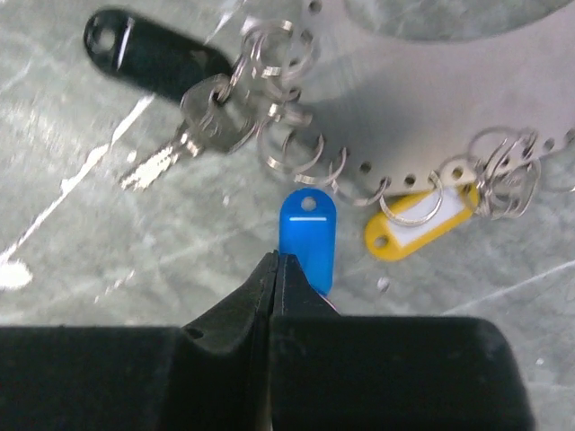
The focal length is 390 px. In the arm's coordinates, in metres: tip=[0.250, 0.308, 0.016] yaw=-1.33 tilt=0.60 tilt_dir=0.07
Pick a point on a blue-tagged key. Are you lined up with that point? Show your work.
Blue-tagged key: pixel (309, 211)
Going straight down, the gripper lands at: (280, 255)
Gap right in the picture ≈ 0.010 m
Gap up in the picture ≈ 0.020 m
Picture right, in the arm's axes = (cos(yaw), sin(yaw)) = (cos(-1.33), sin(-1.33)) = (0.238, -0.971)
Picture up, in the arm's axes = (-sin(yaw), cos(yaw)) = (0.971, 0.238)
Move = gap right * picture right + gap up * picture up = 0.010 * (0.238, -0.971) + 0.020 * (0.971, 0.238) = (0.022, -0.005) m
Goal = tip + move = (0.250, 0.308) + (0.022, -0.005) = (0.272, 0.303) m
Length of the move = sqrt(0.022^2 + (-0.005)^2) = 0.023 m
Lined up (within 0.02 m)? 0.023 >= 0.02, so no
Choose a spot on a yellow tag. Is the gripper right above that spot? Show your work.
Yellow tag: pixel (393, 241)
Going straight down, the gripper lands at: (280, 255)
Gap right in the picture ≈ 0.045 m
Gap up in the picture ≈ 0.004 m
Picture right, in the arm's axes = (cos(yaw), sin(yaw)) = (cos(-1.33), sin(-1.33)) = (0.238, -0.971)
Picture up, in the arm's axes = (-sin(yaw), cos(yaw)) = (0.971, 0.238)
Move = gap right * picture right + gap up * picture up = 0.045 * (0.238, -0.971) + 0.004 * (0.971, 0.238) = (0.015, -0.043) m
Goal = tip + move = (0.250, 0.308) + (0.015, -0.043) = (0.265, 0.265) m
Length of the move = sqrt(0.015^2 + (-0.043)^2) = 0.046 m
Lined up (within 0.02 m)? 0.046 >= 0.02, so no
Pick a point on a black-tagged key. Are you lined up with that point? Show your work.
Black-tagged key: pixel (142, 53)
Going straight down, the gripper lands at: (280, 255)
Gap right in the picture ≈ -0.044 m
Gap up in the picture ≈ 0.074 m
Picture right, in the arm's axes = (cos(yaw), sin(yaw)) = (cos(-1.33), sin(-1.33)) = (0.238, -0.971)
Picture up, in the arm's axes = (-sin(yaw), cos(yaw)) = (0.971, 0.238)
Move = gap right * picture right + gap up * picture up = -0.044 * (0.238, -0.971) + 0.074 * (0.971, 0.238) = (0.061, 0.060) m
Goal = tip + move = (0.250, 0.308) + (0.061, 0.060) = (0.311, 0.368) m
Length of the move = sqrt(0.061^2 + 0.060^2) = 0.086 m
Lined up (within 0.02 m)? 0.086 >= 0.02, so no
